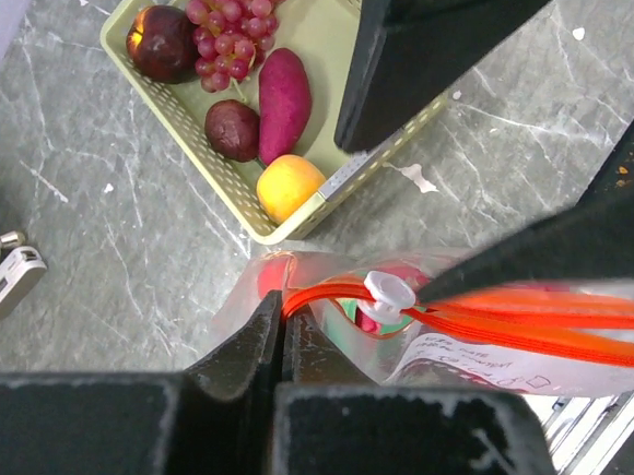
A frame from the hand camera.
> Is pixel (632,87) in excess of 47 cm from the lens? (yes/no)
no
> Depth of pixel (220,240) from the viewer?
45.3 cm
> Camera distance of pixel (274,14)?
45.1 cm
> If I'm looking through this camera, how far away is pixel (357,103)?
10.5 cm
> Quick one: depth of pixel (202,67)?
41.0 cm
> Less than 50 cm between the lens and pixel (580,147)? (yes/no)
yes
